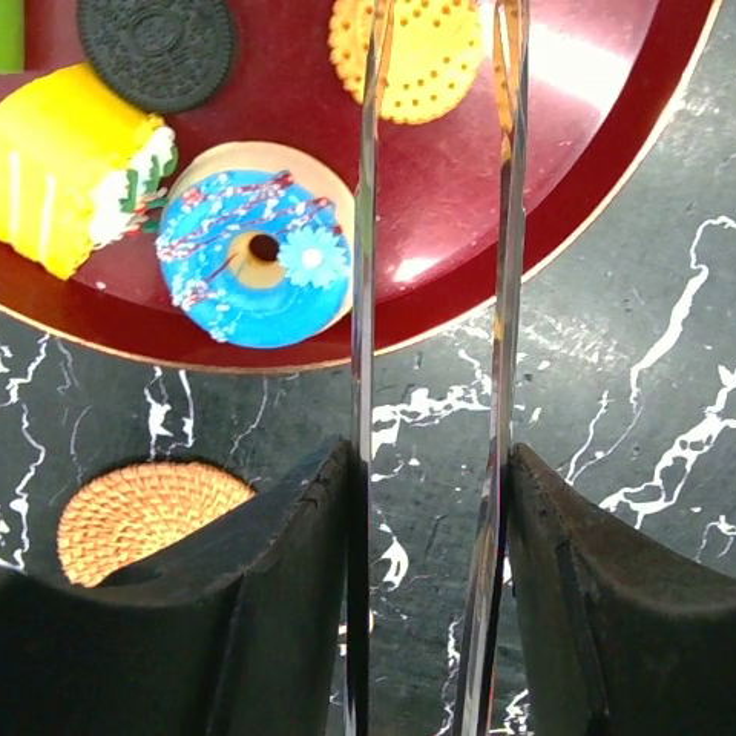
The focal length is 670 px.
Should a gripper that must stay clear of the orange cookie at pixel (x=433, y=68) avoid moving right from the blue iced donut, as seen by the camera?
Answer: Yes.
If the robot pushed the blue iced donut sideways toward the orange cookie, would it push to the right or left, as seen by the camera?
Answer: Right.
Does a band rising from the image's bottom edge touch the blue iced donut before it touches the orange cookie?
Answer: Yes.
